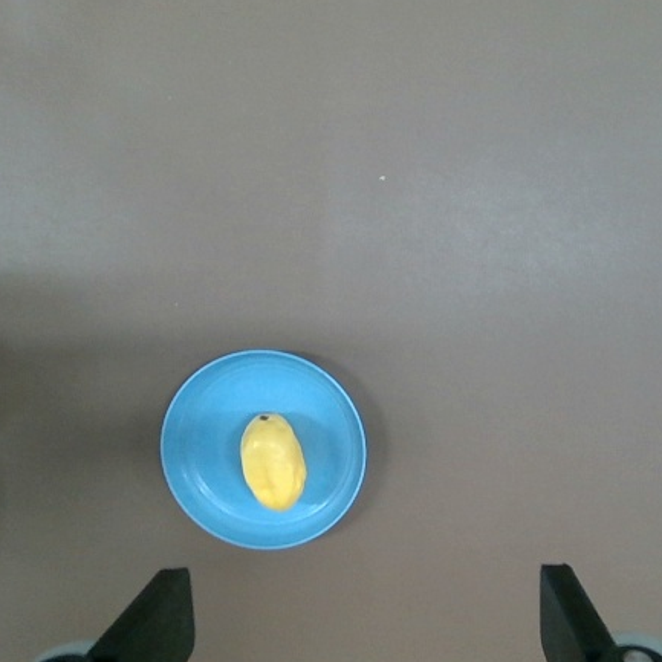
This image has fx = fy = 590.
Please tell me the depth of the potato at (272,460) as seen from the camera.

Approximately 53.0 cm

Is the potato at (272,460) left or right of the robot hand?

Left

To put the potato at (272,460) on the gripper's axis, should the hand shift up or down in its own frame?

Down

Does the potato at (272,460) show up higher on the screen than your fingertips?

Yes

